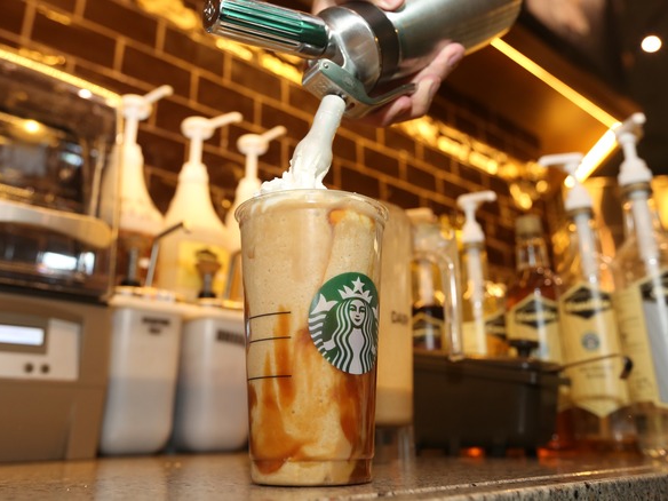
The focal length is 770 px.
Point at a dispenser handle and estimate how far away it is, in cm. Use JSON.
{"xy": [14, 214], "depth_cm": 63.7}
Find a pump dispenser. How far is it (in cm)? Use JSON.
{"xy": [666, 326], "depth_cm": 74.7}
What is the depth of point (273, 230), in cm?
44.9
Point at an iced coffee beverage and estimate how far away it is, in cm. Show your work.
Pixel: (310, 333)
Edges: (310, 191), (310, 484)
Size in the image = 484 - 191 = 293 px
Physical size ≈ 16.8 cm
Depth = focal length × physical size / size in the image = 770 × 16.8 / 293 = 44.2 cm
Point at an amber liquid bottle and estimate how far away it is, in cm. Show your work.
Pixel: (594, 343)
Edges: (575, 208), (605, 451)
Size in the image = √((605 - 575)² + (451 - 208)²) = 245 px
Physical size ≈ 24.9 cm
Depth = focal length × physical size / size in the image = 770 × 24.9 / 245 = 78.3 cm
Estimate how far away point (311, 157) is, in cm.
47.8
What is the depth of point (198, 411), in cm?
74.5
